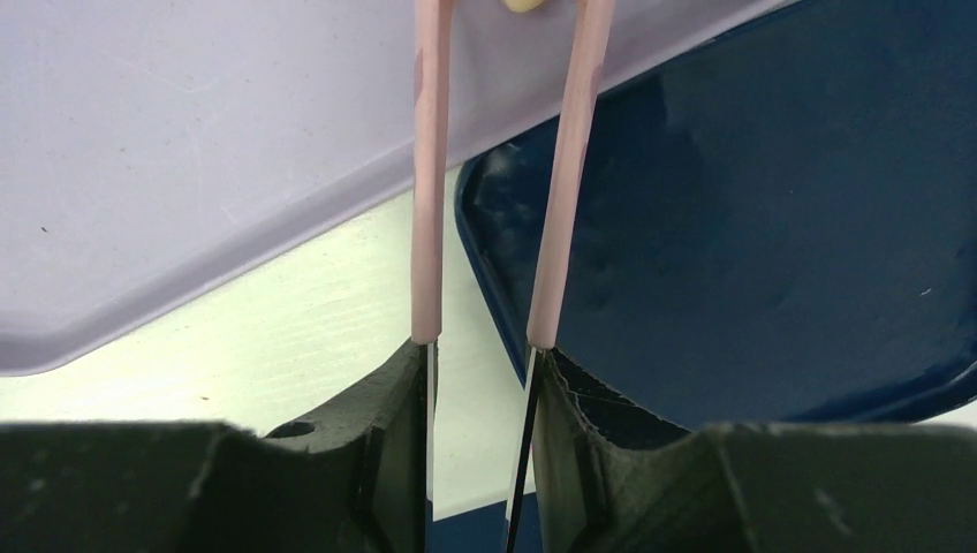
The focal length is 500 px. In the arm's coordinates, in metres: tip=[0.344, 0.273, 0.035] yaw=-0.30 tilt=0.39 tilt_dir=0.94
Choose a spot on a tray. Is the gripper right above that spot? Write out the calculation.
Tray: pixel (771, 302)
Where the gripper would land: (472, 293)
Error right in the image ~ 0.111 m
Error up in the image ~ -0.009 m
Image right, in the arm's axes = (cos(yaw), sin(yaw)) = (cos(-0.30), sin(-0.30)) = (0.955, -0.296)
Image up, in the arm's axes = (-sin(yaw), cos(yaw)) = (0.296, 0.955)
Move = error right * image right + error up * image up = 0.111 * (0.955, -0.296) + (-0.009) * (0.296, 0.955) = (0.103, -0.041) m
Goal = tip + move = (0.344, 0.273) + (0.103, -0.041) = (0.447, 0.232) m
Distance to move = sqrt(0.103**2 + (-0.041)**2) = 0.111 m
Lined up (within 0.02 m)? 0.111 >= 0.02, so no
